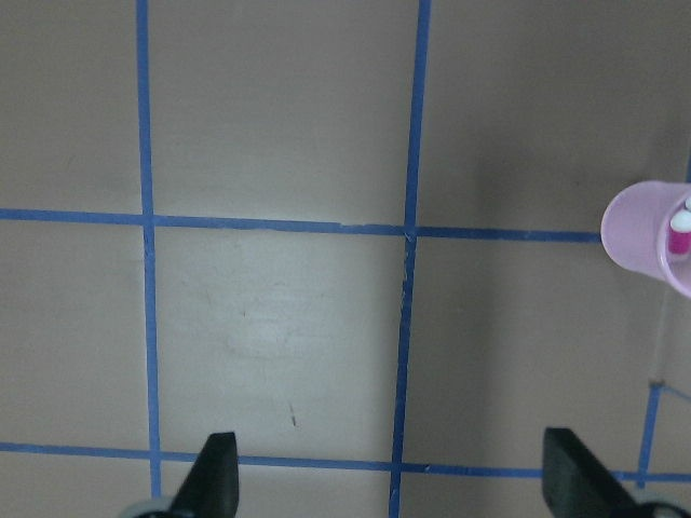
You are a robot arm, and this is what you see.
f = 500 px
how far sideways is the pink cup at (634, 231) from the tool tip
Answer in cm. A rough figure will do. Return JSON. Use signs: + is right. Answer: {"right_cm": 21}
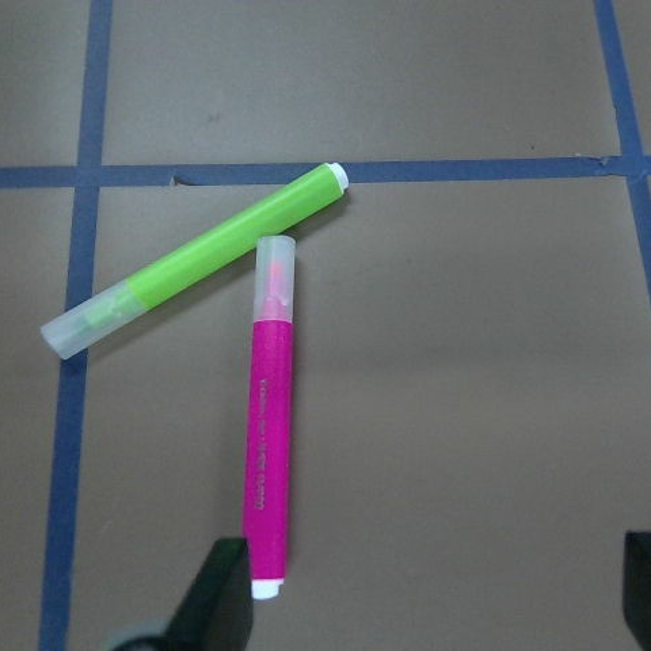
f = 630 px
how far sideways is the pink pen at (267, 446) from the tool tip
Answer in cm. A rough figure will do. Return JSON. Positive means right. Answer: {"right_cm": -5}
